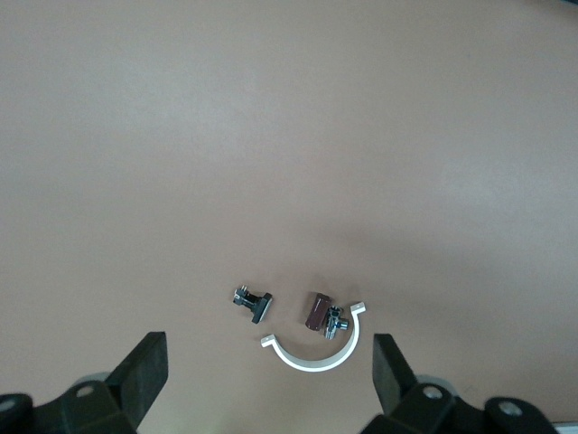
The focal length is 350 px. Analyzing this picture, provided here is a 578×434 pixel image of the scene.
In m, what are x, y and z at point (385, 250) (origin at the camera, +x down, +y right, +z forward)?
(0.052, 0.167, 0.625)

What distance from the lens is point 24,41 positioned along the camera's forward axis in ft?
1.90

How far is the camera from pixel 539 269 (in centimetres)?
62.9

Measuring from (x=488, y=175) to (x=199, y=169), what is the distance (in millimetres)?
503

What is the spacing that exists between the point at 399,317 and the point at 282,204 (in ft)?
0.98

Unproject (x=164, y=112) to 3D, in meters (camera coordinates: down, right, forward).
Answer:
(-0.185, -0.217, 0.594)

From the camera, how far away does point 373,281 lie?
0.63m

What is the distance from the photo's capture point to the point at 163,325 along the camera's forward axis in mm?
649

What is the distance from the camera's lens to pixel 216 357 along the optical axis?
0.66 meters

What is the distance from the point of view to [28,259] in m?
0.63

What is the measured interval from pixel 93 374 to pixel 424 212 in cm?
66.7

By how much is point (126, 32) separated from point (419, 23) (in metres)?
0.48

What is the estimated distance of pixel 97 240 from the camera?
0.63m

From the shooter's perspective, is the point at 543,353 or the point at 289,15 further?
the point at 543,353

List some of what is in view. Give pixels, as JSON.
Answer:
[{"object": "white ring", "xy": [315, 366]}]

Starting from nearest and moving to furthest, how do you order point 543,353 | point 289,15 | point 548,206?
1. point 289,15
2. point 548,206
3. point 543,353

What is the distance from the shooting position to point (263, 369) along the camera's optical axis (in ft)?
2.16

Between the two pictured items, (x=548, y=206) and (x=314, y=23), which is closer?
(x=314, y=23)
